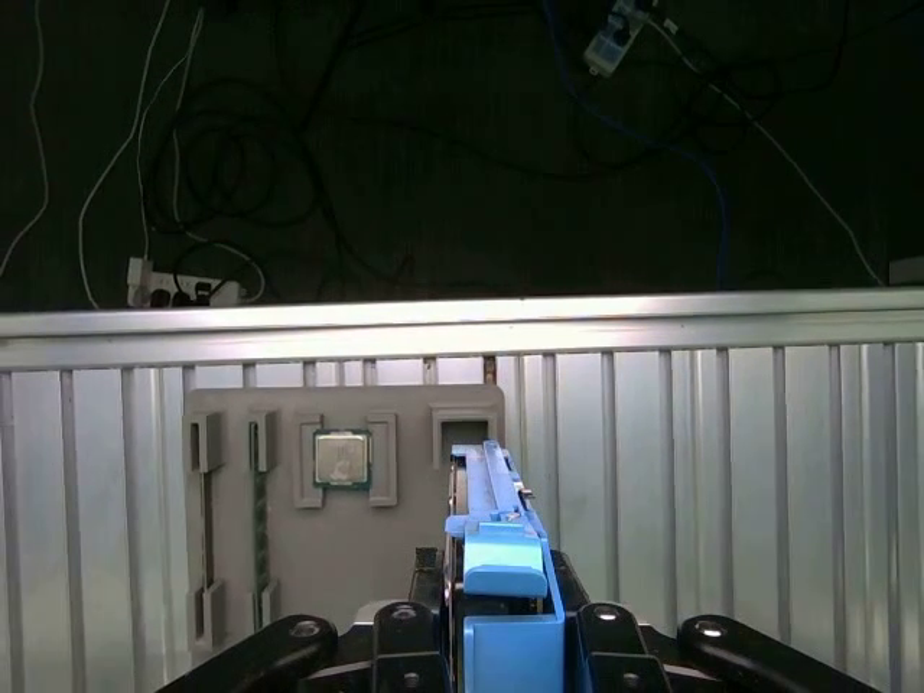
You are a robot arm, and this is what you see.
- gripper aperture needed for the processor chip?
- 3.4 cm
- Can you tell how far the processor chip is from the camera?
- 36.0 cm
